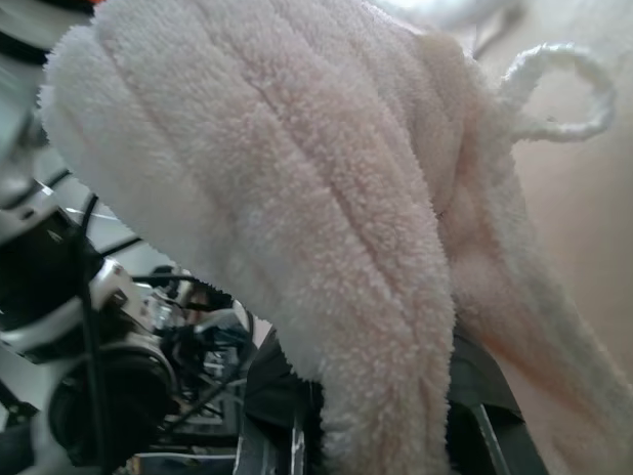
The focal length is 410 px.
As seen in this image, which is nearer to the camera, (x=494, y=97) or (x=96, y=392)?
(x=494, y=97)

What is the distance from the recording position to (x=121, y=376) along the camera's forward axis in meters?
0.209

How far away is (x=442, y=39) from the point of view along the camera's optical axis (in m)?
0.087

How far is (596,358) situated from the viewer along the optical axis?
0.082 m

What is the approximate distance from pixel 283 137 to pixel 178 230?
2.0 centimetres

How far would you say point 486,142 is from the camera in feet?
0.291

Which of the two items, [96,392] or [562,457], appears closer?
[562,457]

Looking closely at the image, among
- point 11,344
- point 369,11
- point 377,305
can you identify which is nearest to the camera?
point 377,305

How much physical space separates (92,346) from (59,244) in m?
0.054

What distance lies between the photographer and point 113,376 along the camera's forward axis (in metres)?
0.207

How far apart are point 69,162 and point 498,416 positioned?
7.4cm

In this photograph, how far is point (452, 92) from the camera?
88 mm

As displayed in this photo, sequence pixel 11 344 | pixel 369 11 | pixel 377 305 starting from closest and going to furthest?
pixel 377 305 → pixel 369 11 → pixel 11 344

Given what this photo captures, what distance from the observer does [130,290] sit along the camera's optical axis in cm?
23.3

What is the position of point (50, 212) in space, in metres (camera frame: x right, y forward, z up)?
(-0.133, 0.197, 0.013)

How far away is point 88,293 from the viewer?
0.664 ft

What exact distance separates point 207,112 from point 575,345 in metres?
0.081

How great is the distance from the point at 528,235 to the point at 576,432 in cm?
4.2

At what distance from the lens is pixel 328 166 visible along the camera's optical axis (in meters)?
0.055

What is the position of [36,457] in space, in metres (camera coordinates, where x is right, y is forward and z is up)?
(-0.153, 0.215, -0.120)

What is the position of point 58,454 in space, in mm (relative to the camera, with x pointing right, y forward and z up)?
(-141, 216, -119)

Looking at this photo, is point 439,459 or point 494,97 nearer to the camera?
point 439,459
